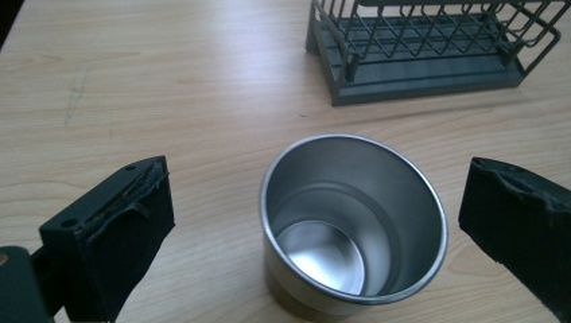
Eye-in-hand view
- Tell me the distance between the surface at (x=177, y=171) and the surface at (x=477, y=34). No need to be exact.
- 327 millimeters
- At which pixel can you see the cup, and how far away, in mm?
- (x=352, y=225), 184 millimeters
- Where in the image do you see the basket, and how far from the camera (in mm)?
- (x=431, y=46), 304 millimeters
